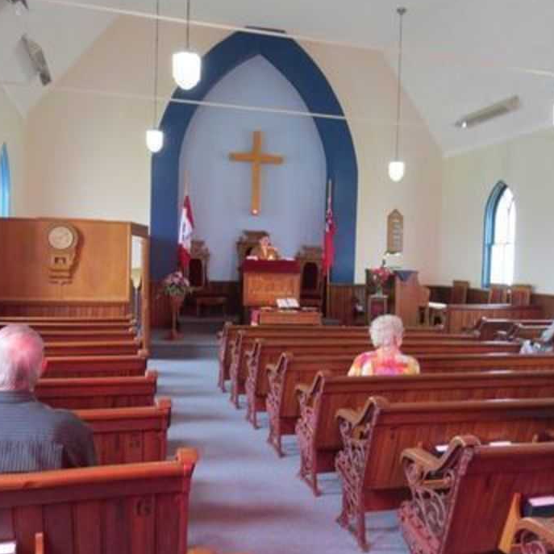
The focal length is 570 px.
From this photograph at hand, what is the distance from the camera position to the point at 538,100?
8523 millimetres

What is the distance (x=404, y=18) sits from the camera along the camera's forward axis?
907 centimetres

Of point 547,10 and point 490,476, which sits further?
point 547,10

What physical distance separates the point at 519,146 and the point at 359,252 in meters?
3.35

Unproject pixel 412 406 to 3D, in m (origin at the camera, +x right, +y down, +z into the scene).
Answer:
(0.60, 0.57, 2.49)

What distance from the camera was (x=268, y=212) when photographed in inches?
435

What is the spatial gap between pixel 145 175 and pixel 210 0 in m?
2.98

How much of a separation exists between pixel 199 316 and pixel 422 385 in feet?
23.9

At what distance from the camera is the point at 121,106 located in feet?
32.0

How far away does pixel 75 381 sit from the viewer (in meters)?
2.82

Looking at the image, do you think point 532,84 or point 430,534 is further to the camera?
point 532,84

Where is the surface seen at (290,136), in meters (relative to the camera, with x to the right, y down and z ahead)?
(0.27, -2.71, 11.10)

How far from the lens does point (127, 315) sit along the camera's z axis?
22.7 feet

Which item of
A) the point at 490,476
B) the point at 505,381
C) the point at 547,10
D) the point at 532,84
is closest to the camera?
the point at 490,476

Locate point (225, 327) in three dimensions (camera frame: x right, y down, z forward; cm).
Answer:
(-53, 52, 590)

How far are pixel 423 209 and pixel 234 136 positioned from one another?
402 cm

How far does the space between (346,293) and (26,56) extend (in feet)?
21.4

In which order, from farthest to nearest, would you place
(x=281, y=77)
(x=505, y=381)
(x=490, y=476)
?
(x=281, y=77)
(x=505, y=381)
(x=490, y=476)

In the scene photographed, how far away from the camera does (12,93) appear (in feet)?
25.5

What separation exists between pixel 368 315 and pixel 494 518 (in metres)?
8.04

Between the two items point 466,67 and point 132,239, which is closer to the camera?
point 132,239

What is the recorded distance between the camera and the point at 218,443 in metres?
4.16

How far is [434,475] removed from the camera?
2.27m
